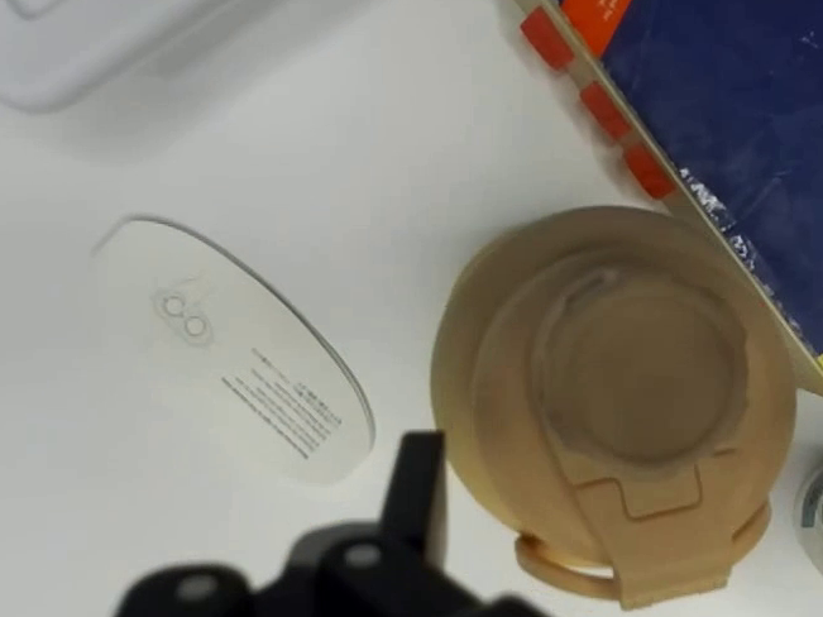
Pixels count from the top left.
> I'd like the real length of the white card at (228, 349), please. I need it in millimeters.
150 mm, roughly.
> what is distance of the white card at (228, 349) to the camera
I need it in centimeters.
Its depth is about 42.1 cm.
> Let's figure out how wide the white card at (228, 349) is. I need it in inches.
About 2.8 in, judging by the image.
